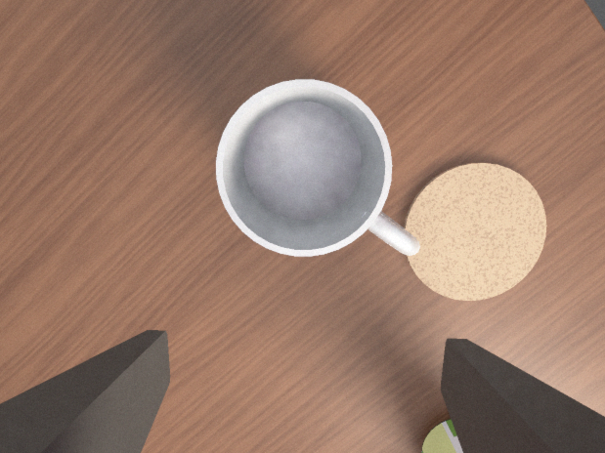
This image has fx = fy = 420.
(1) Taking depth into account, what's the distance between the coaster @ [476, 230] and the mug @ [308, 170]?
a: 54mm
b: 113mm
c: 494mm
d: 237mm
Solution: b: 113mm
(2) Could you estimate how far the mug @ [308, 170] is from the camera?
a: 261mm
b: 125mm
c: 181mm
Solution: a: 261mm
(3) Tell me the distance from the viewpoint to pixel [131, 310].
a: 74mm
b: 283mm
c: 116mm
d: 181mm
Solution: b: 283mm
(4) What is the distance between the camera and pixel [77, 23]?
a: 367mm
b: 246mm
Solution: b: 246mm
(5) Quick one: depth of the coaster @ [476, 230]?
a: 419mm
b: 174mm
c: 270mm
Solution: c: 270mm
